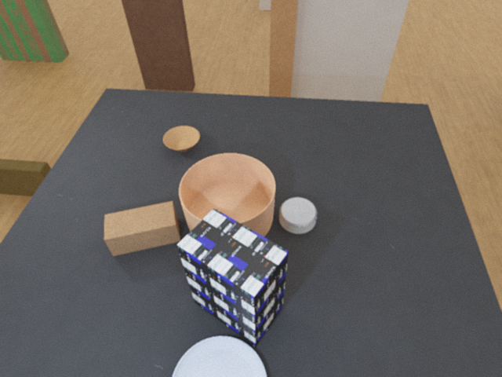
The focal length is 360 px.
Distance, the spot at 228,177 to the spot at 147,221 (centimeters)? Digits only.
23.4

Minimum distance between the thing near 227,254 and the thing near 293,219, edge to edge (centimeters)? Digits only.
15.8

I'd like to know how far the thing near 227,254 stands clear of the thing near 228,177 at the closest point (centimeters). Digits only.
4.0

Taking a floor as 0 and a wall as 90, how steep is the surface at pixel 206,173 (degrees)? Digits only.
88

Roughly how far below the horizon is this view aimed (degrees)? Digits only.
48

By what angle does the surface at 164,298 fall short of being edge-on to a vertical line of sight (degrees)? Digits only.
90

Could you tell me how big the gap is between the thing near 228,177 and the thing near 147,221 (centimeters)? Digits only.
2.0

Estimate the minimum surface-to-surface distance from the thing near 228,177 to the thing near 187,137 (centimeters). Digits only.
12.9

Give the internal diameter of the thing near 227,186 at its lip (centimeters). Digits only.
20.4

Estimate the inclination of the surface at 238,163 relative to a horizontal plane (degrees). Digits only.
89

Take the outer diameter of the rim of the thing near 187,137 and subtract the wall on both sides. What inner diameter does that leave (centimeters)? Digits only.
9.8

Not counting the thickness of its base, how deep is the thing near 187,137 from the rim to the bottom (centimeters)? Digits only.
3.2

